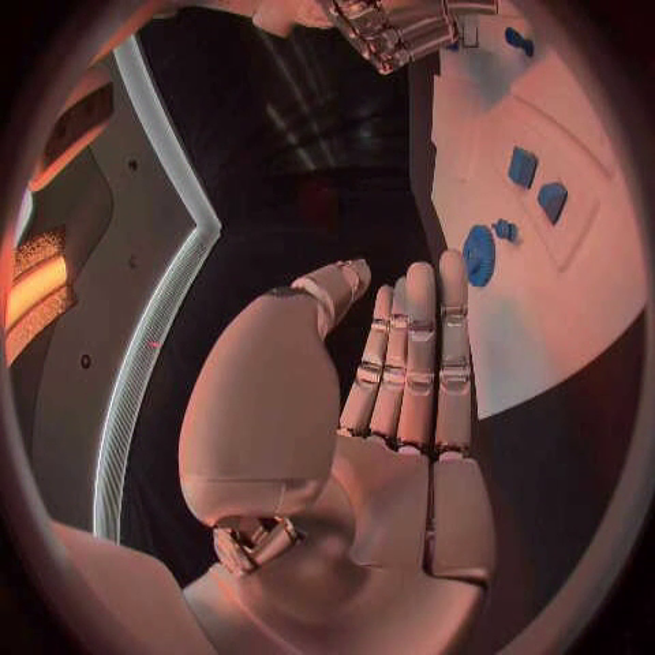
Query: Tell me if the gear seen at (479,254) is nearer to the camera than 30 cm. Reply YES or NO.
Result: YES.
Query: How much further from the camera does the surface at (179,365) appear to be than the surface at (438,156) in cm? No need to be exact. Number only.
Result: 62
Query: How far off is the surface at (298,156) from whoever took this picture in cm? No need to be exact. Number only.
Result: 95
